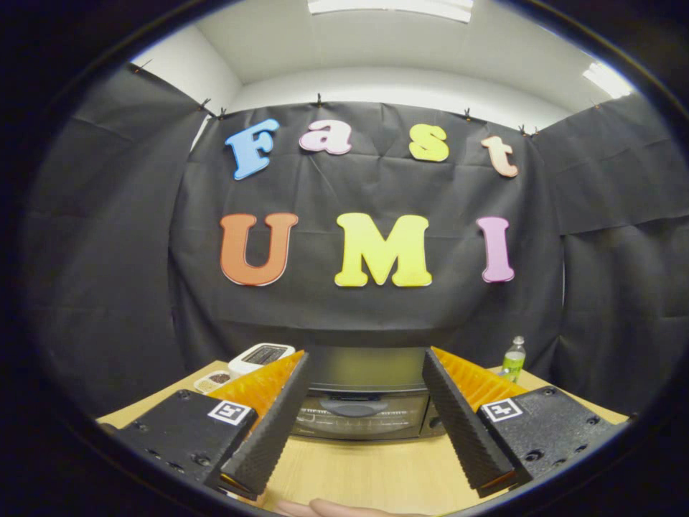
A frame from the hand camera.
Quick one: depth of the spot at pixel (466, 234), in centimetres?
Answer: Approximately 79.4 cm.
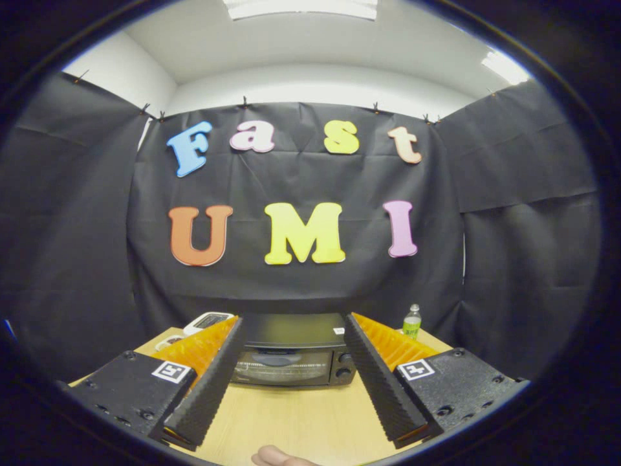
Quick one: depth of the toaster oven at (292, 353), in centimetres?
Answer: Approximately 38.2 cm.
